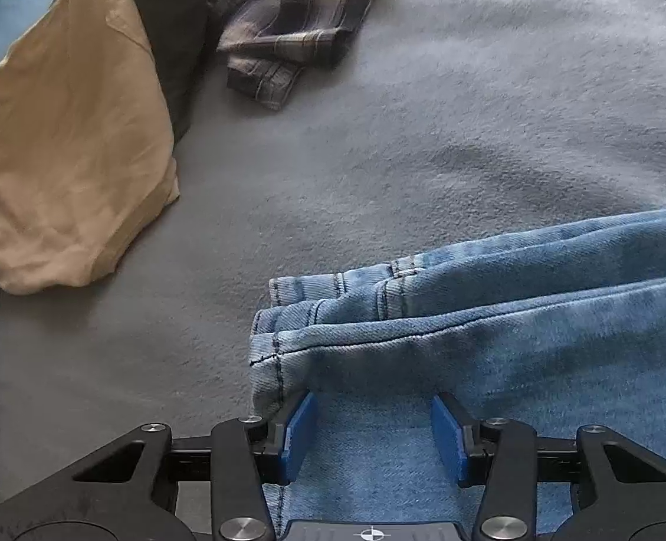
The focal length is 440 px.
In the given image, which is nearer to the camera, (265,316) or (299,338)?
(299,338)

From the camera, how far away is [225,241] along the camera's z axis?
0.815 ft

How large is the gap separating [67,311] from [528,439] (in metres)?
0.321

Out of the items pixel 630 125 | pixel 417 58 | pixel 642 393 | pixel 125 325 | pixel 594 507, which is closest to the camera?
pixel 594 507

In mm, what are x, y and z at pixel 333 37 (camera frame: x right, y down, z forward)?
(-3, -144, 246)

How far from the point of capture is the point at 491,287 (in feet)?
0.508

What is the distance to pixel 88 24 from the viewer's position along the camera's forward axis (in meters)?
0.261

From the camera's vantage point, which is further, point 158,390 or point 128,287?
point 128,287

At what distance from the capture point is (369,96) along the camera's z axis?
0.237 m

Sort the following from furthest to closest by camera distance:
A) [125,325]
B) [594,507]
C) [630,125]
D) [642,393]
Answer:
[125,325] > [630,125] > [642,393] > [594,507]

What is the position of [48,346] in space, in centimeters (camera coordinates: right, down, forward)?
(-22.7, 5.6, 29.3)

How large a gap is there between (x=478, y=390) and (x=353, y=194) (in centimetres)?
12.0

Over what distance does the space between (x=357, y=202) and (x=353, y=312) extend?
0.069 meters

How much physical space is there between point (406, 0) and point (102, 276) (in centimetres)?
27.8

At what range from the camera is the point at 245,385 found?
21.6cm

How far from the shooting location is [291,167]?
245 mm

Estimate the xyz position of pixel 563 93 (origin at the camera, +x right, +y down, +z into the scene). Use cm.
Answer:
(11.4, -9.2, 18.9)

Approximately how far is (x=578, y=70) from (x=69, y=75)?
0.360 m

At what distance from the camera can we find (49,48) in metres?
0.288

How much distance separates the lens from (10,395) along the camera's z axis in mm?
303

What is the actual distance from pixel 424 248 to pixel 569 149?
3.32 inches

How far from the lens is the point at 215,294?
24.0 centimetres
